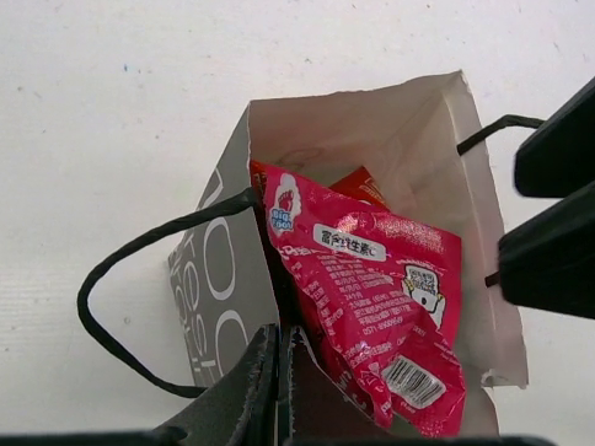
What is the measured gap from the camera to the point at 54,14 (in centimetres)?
38.7

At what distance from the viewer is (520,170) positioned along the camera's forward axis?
10.7 centimetres

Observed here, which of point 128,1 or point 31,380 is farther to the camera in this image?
point 128,1

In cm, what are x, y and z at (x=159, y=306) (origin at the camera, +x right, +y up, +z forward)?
(-9.8, -5.9, 33.8)

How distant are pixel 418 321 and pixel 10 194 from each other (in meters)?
0.304

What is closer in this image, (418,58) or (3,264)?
(3,264)

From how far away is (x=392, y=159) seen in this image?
22.6 cm

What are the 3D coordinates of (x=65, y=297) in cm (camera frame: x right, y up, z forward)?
(-15.6, -5.1, 32.2)

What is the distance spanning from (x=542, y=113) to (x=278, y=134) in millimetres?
438

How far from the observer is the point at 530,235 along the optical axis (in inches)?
3.08

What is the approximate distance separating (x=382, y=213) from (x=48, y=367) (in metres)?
0.250

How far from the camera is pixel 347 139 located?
210 mm

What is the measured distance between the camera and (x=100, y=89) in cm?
37.8

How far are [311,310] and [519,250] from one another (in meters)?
0.071

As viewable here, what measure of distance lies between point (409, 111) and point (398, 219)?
5.0cm

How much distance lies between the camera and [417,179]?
21.4cm

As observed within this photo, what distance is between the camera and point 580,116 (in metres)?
0.094

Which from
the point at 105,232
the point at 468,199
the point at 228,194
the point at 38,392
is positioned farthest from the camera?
the point at 105,232

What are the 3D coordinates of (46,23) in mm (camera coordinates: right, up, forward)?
(-194, 153, 382)

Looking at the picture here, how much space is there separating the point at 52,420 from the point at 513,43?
567mm

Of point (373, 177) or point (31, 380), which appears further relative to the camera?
point (31, 380)

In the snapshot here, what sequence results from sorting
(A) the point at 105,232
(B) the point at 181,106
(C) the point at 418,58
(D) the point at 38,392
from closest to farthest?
(D) the point at 38,392 < (A) the point at 105,232 < (B) the point at 181,106 < (C) the point at 418,58

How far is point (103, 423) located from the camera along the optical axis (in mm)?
305
